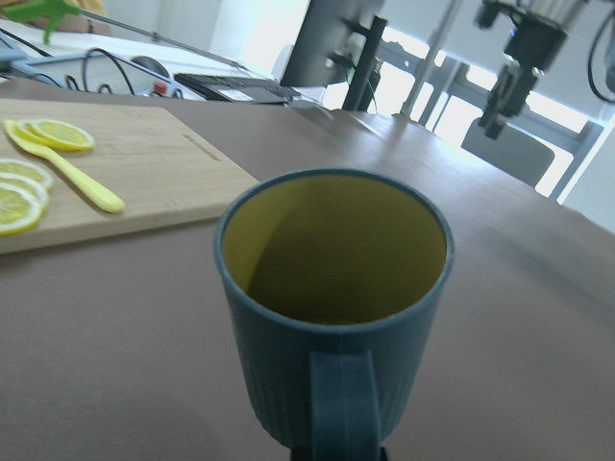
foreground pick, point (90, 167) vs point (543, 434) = point (543, 434)
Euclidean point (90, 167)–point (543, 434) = 46.5 centimetres
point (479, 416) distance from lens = 35.8 centimetres
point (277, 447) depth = 26.7 centimetres
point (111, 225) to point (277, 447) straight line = 22.2 centimetres
